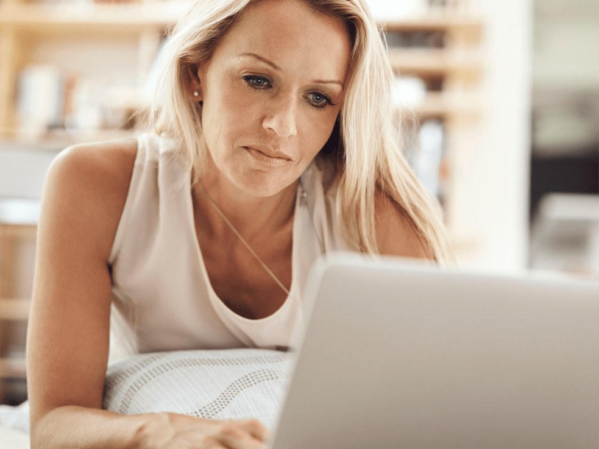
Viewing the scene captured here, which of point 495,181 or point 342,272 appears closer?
point 342,272

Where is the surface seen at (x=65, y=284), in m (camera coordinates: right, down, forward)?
(-0.31, 0.08, 0.83)

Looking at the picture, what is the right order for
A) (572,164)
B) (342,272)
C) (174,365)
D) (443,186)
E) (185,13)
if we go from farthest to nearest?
(572,164) > (443,186) > (185,13) > (174,365) > (342,272)

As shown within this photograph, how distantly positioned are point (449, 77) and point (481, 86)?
16cm

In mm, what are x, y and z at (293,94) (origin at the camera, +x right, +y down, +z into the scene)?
(-8, -175, 848)

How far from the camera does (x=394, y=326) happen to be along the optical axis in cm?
43

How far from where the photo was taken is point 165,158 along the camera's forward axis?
3.33ft

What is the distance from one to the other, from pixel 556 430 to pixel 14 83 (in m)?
3.20

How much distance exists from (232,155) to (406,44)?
230 centimetres

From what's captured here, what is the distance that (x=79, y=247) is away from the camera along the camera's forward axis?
0.87 meters

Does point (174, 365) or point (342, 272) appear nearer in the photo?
point (342, 272)

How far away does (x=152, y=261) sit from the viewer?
0.96 m

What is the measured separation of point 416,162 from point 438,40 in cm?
62

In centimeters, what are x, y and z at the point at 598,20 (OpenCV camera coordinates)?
(180, -123, 382)

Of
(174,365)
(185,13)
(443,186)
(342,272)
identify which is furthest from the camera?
(443,186)

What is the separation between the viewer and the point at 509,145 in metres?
3.04

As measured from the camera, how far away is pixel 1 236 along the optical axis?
2988 millimetres

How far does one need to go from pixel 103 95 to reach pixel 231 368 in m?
2.53

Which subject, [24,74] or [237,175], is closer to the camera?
[237,175]

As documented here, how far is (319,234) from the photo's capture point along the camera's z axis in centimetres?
105

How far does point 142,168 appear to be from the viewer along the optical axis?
99 centimetres

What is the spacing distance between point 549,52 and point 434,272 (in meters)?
3.88

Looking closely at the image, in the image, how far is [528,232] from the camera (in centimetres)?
323
